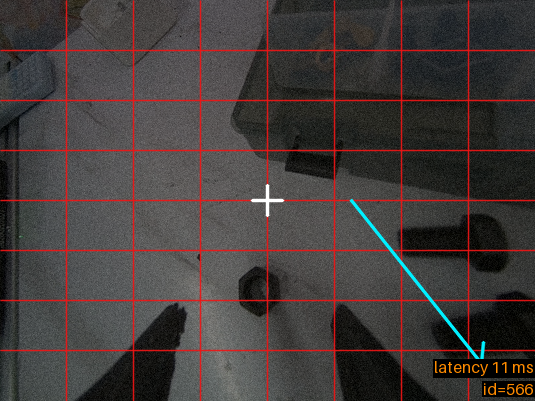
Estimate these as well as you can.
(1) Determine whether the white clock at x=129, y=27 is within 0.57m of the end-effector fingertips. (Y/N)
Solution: Y
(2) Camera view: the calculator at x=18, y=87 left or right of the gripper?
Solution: left
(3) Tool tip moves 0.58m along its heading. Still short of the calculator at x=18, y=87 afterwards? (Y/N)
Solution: N
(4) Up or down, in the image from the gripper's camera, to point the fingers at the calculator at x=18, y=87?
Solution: up
